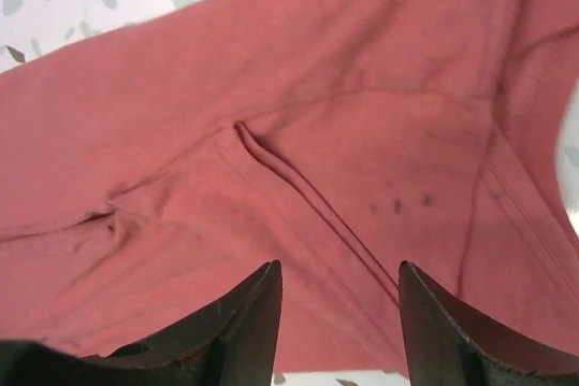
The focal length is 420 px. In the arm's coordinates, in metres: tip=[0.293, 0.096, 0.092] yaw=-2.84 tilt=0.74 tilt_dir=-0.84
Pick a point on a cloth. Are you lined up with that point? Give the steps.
Cloth: pixel (342, 117)
Where the gripper would land if lowered straight down: (392, 228)
Offset right in the image: about -0.024 m
Offset up in the image: about 0.055 m
Image right, in the arm's axes = (cos(yaw), sin(yaw)) = (cos(-2.84), sin(-2.84)) = (-0.955, -0.297)
Image up, in the arm's axes = (-sin(yaw), cos(yaw)) = (0.297, -0.955)
Move = offset right * image right + offset up * image up = -0.024 * (-0.955, -0.297) + 0.055 * (0.297, -0.955) = (0.039, -0.045) m
New position = tip + move = (0.293, 0.096) + (0.039, -0.045) = (0.332, 0.051) m
Length of the move = sqrt(0.039^2 + (-0.045)^2) = 0.060 m
Lined up (within 0.02 m)? 0.060 >= 0.02, so no
